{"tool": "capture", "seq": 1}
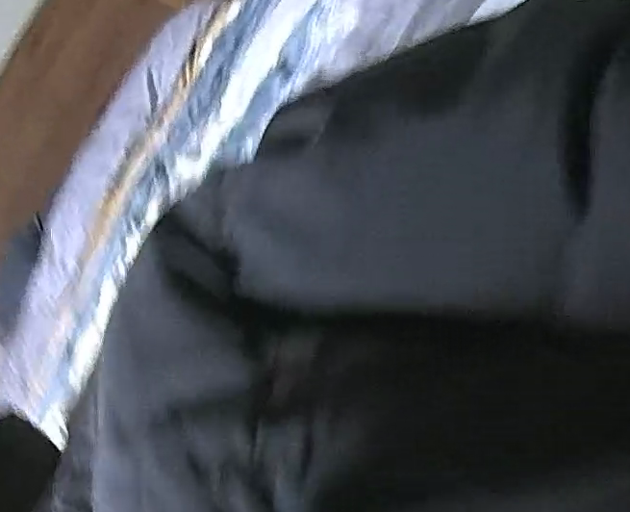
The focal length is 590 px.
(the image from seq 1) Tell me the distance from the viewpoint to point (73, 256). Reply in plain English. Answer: About 133.0 centimetres from the camera.
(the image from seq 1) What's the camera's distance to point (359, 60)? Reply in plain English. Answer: Close to 33.1 centimetres.
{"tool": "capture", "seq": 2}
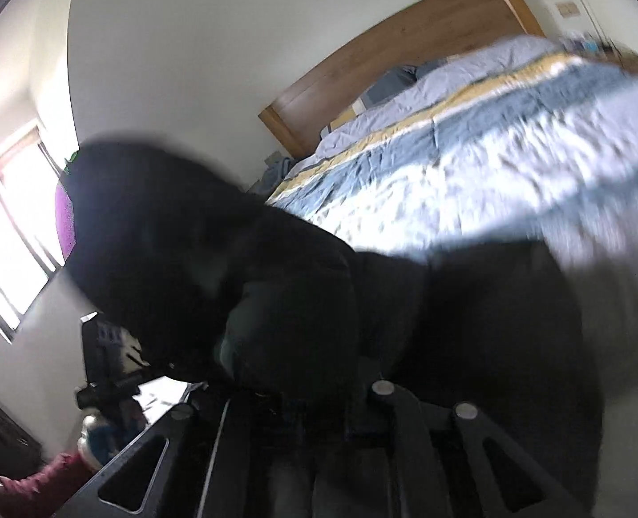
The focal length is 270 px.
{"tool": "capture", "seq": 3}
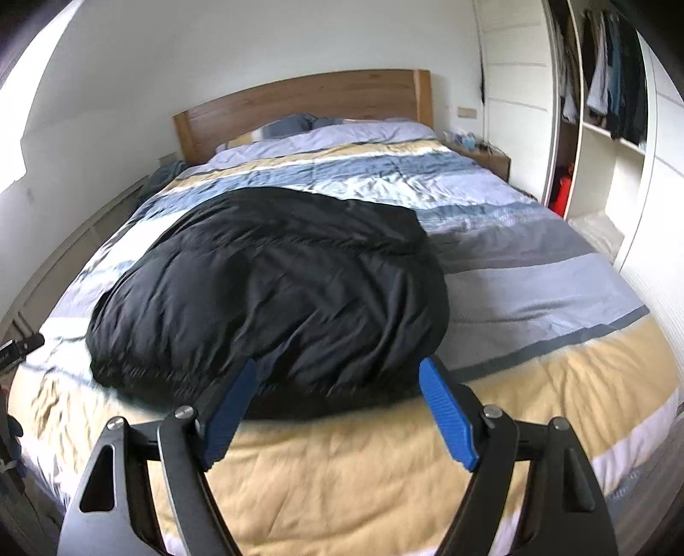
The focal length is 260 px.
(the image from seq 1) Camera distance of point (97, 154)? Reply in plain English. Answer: It's 136.1 centimetres away.
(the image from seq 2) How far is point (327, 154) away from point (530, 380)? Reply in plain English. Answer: Close to 136.4 centimetres.
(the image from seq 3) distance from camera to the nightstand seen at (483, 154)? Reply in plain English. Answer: Maybe 140.9 centimetres.
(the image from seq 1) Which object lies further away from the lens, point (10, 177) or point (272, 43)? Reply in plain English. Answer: Point (10, 177) is deeper.
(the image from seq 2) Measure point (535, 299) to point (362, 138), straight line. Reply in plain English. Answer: My estimate is 121.7 centimetres.
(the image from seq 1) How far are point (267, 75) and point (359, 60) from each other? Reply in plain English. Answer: 22.2 centimetres
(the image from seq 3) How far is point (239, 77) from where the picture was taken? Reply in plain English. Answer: Maybe 127.8 centimetres.
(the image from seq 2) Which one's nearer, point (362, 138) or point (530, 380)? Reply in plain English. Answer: Point (530, 380) is the nearer one.
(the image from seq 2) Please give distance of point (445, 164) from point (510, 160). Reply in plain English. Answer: About 16.4 centimetres.
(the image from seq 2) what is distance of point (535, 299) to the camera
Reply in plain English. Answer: About 15.5 centimetres from the camera.
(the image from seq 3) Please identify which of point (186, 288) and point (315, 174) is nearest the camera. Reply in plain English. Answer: Point (186, 288) is closest.
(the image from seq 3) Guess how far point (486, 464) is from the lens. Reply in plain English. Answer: Close to 5.0 centimetres.
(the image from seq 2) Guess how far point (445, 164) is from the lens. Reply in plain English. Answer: 50.7 centimetres.
